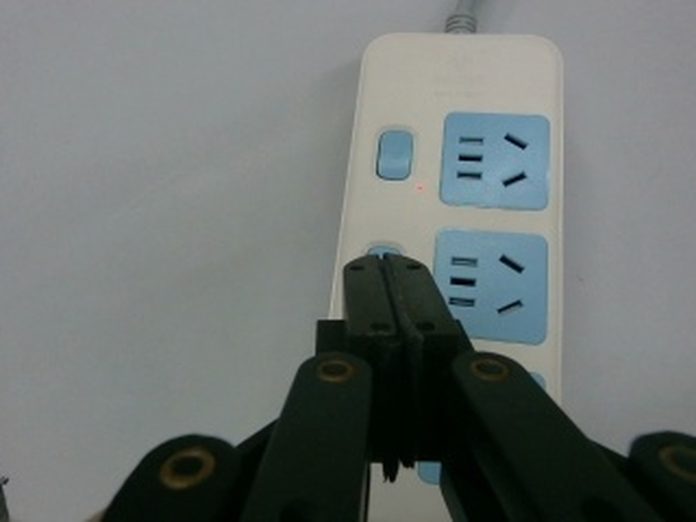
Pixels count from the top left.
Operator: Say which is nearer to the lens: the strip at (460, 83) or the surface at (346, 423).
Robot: The surface at (346, 423).
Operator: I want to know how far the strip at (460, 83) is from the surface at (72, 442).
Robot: 19.6 cm.
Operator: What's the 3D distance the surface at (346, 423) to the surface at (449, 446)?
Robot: 2.4 cm.
